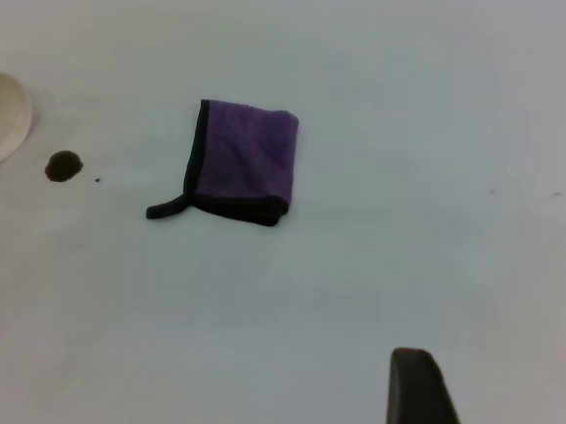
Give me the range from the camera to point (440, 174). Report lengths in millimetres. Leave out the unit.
571
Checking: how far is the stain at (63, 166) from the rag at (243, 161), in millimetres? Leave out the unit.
175
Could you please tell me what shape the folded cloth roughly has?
It is roughly square, with a dark strip sticking out at one corner.
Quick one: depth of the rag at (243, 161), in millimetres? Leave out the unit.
575
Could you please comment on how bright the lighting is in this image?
Rather dim and muted.
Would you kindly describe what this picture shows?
A folded purple cloth with black edges lies on a pale surface, with a dark round spot and part of a whitish rounded object at the left, and a dark gripper tip at the bottom.
